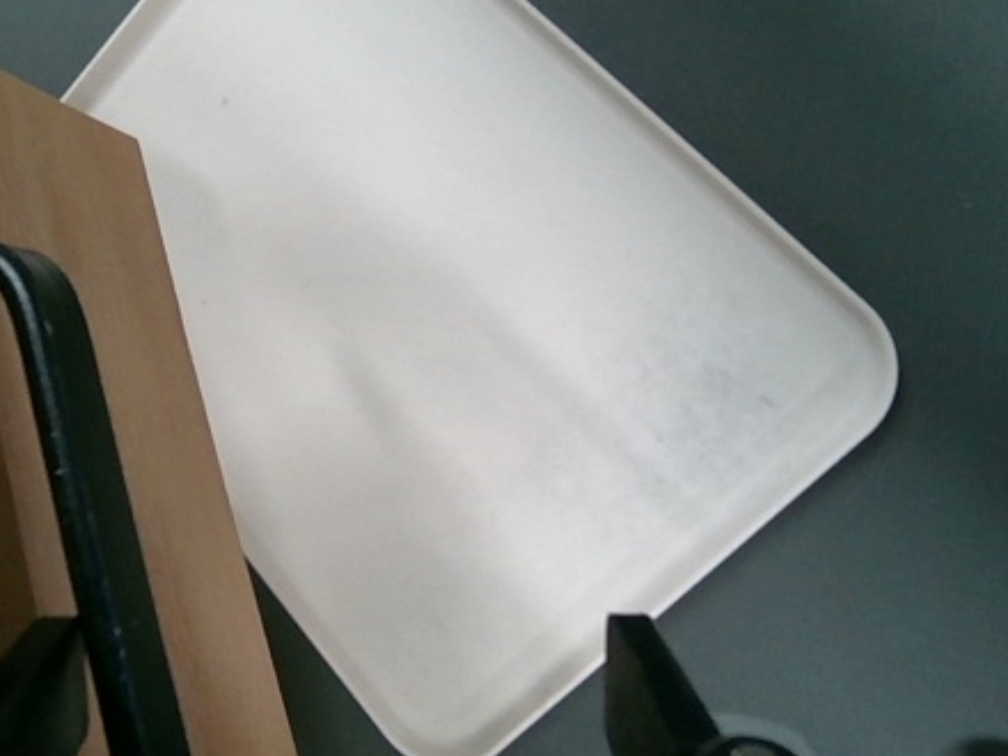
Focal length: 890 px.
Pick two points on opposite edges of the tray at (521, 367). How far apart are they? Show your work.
Physical span ≈ 38.5 cm
Edges: (127, 21), (691, 585)
Span in pixels = sqrt((691 - 127)^2 + (585 - 21)^2) = 798 px
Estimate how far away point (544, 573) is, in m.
0.378
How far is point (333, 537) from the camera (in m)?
0.411
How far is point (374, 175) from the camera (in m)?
0.414
